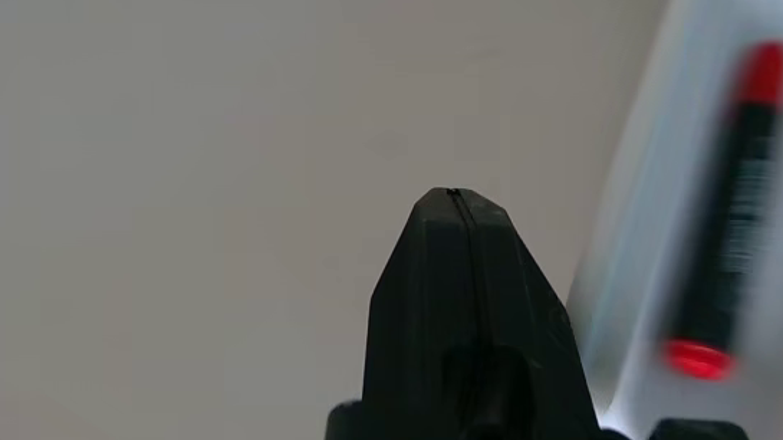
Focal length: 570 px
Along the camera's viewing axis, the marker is 16.6 cm out.
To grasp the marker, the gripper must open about 1.9 cm.
